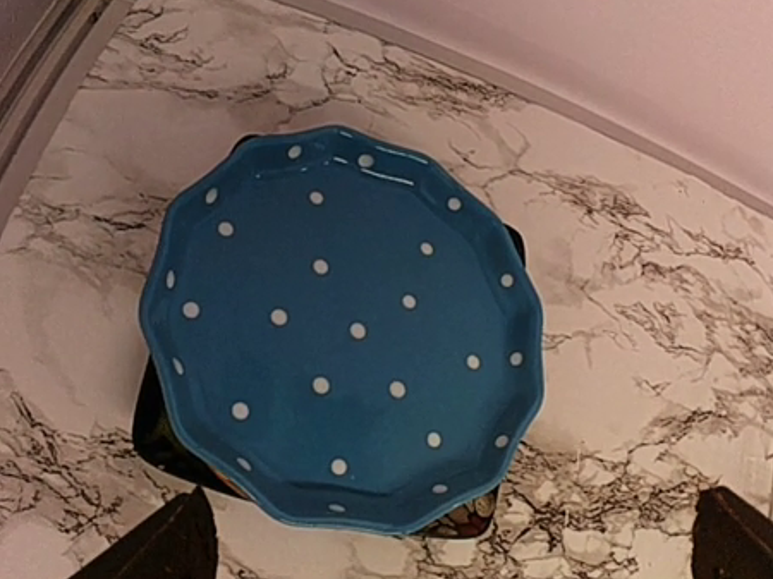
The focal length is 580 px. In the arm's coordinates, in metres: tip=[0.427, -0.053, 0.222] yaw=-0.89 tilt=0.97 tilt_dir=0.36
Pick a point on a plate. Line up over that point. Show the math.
Plate: pixel (342, 316)
Spot straight below the gripper: (307, 516)
Gap right in the picture ≈ 0.015 m
Gap up in the picture ≈ 0.093 m
Picture right, in the arm's axes = (cos(yaw), sin(yaw)) = (cos(-0.89), sin(-0.89)) = (0.629, -0.777)
Picture up, in the arm's axes = (-sin(yaw), cos(yaw)) = (0.777, 0.629)
Move = gap right × picture right + gap up × picture up = 0.015 × (0.629, -0.777) + 0.093 × (0.777, 0.629) = (0.082, 0.047) m
Goal = tip + move = (0.427, -0.053) + (0.082, 0.047) = (0.509, -0.006) m
Length of the move = √(0.082² + 0.047²) = 0.095 m
Lined up already (within 0.02 m)? 0.095 ≥ 0.02, so no
